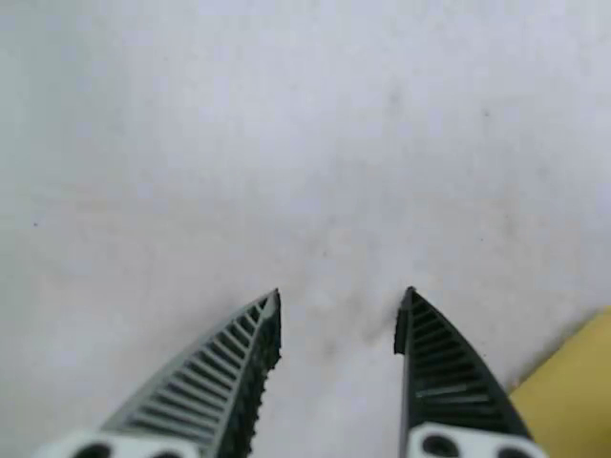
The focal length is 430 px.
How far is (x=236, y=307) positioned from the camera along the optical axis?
0.140 metres

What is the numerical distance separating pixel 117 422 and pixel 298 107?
10.0cm

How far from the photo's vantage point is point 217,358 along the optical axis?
0.098 m

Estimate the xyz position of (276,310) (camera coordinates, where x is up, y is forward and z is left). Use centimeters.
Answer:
(-2.2, 11.7, 0.8)

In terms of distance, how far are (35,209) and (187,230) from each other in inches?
1.94

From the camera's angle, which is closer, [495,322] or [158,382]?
[158,382]

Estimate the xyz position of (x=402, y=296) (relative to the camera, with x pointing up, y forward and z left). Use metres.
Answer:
(-0.022, 0.140, -0.032)

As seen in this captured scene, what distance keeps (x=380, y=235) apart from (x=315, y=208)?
23 millimetres

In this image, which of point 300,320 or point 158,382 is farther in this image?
point 300,320

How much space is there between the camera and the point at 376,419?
5.56 inches

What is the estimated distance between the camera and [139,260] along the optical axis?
0.140 meters

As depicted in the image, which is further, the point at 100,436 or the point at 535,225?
the point at 535,225

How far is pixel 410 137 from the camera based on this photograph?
138 mm

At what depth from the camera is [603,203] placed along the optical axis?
0.139 meters

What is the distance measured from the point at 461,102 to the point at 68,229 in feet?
0.436

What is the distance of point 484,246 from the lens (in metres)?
0.139

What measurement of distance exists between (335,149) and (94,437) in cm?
10.0

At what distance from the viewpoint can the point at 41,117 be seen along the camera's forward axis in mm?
139

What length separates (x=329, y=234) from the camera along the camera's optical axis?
5.49 inches

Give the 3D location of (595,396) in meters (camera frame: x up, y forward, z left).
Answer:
(-0.054, 0.138, -0.093)
